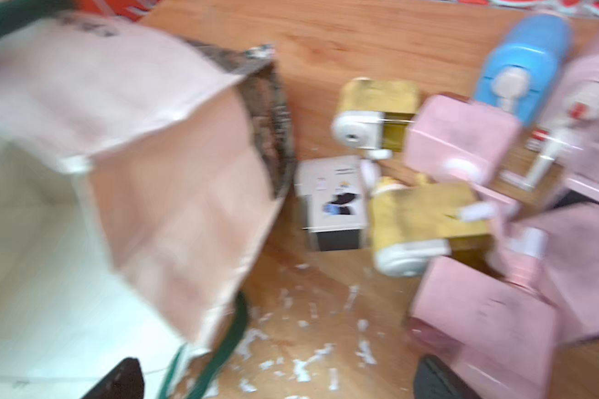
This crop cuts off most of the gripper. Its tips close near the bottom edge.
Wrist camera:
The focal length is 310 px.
How far must the end effector travel sideways and vertically to aim directly at the blue pencil sharpener located at (519, 72)?
A: 21.3 centimeters left, 6.0 centimeters up B: 21.3 centimeters left, 6.0 centimeters down C: 21.3 centimeters right, 6.0 centimeters down D: 21.3 centimeters right, 6.0 centimeters up
D
Is the pink pencil sharpener located at (461, 137) left or right of the gripper, and by how much?
A: 15.8 centimeters right B: 15.8 centimeters left
A
Distance the end effector must still advance to come level with the blue pencil sharpener located at (519, 72)?
A: 23.4 centimeters B: 48.7 centimeters
A
